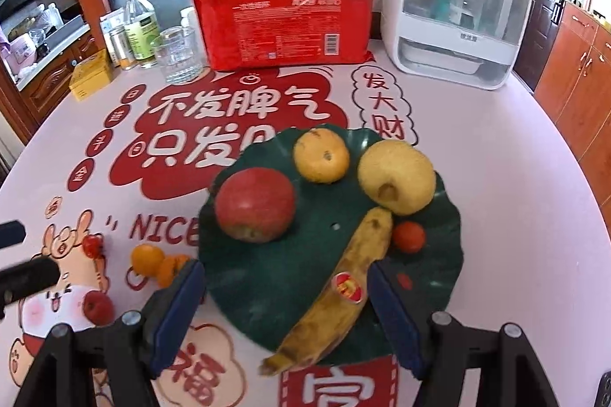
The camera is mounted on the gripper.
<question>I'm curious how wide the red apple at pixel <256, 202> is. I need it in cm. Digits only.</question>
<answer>6.6</answer>
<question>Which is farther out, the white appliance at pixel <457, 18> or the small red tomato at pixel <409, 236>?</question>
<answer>white appliance</answer>
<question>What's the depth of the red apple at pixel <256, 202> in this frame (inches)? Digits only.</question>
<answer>7.9</answer>
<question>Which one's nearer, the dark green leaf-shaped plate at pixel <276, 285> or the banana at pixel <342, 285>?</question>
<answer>banana</answer>
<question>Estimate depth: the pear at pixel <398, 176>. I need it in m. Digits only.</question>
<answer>0.207</answer>
